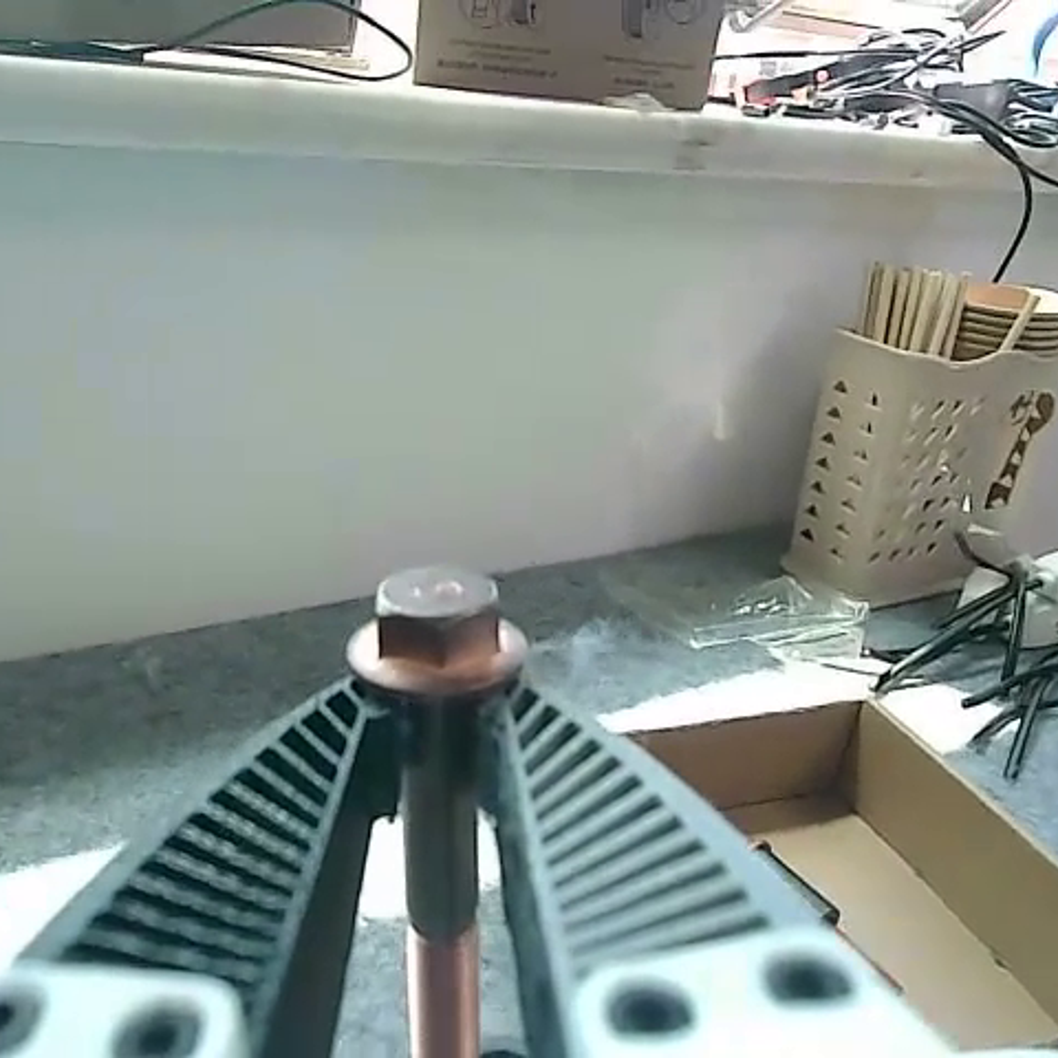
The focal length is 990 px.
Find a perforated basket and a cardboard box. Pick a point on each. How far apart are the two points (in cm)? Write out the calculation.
Perforated basket: at (922, 439), depth ≈ 56.5 cm
Cardboard box: at (580, 49), depth ≈ 52.7 cm
Difference in the image plane ≈ 28.3 cm
Depth difference = 56.5 − 52.7 = 3.8 cm
Total distance = √(difference in the image plane² + depth difference²) = √(28.3² + 3.8²) = 28.6 cm
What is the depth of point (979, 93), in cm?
65.7
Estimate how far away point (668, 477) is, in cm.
64.2
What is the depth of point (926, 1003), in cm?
34.2
